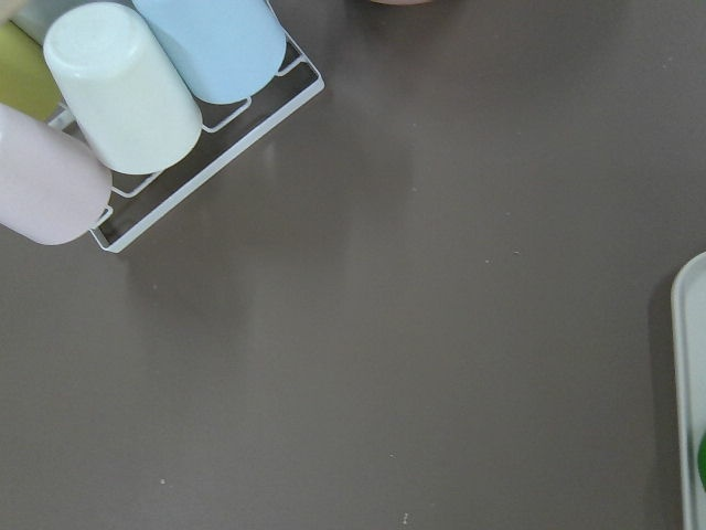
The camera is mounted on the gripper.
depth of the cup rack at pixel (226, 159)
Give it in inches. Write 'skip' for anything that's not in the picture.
15.7 inches.

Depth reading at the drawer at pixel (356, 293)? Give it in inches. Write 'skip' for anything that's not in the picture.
skip

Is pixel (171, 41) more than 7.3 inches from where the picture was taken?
Yes.

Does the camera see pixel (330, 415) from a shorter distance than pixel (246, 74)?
No.

